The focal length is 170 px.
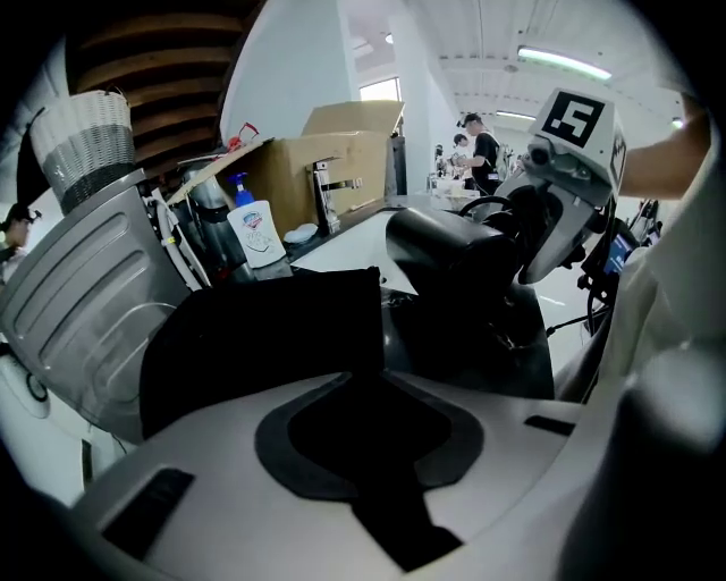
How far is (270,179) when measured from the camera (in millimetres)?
380

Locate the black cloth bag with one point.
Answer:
[267,335]

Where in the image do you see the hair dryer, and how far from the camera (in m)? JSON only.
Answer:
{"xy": [454, 255], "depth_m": 0.094}

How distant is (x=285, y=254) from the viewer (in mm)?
334

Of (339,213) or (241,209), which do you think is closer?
(241,209)

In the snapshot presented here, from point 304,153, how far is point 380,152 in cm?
40.4

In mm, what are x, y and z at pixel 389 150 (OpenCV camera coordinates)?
(221, -1203, 1228)

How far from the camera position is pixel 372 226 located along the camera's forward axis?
462 millimetres

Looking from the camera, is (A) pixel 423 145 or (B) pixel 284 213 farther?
(A) pixel 423 145

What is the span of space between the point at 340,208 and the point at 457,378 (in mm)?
581

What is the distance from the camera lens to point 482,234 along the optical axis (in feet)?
0.291

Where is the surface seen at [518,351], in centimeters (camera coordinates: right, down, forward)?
(12.9, 5.1, 10.9)

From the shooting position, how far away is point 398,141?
4.562 feet

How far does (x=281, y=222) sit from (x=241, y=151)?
23.6cm

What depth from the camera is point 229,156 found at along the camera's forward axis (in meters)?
0.247

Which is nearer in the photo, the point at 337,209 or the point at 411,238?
the point at 411,238

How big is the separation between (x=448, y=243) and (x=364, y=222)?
433 millimetres

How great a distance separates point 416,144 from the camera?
1265 millimetres

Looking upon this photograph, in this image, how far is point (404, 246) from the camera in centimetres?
14.2
